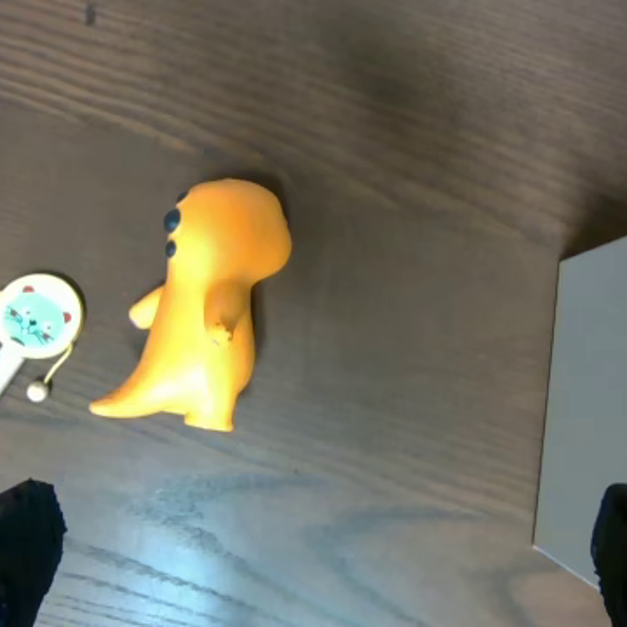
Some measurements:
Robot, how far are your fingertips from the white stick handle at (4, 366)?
roughly 11.7 in
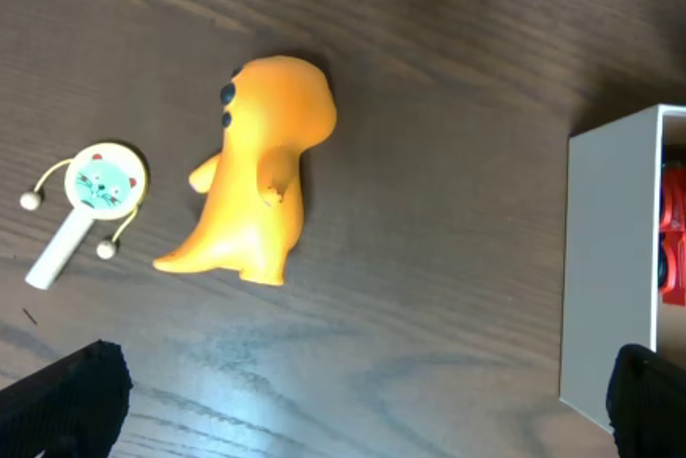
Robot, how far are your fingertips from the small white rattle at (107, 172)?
roughly 11.6 in
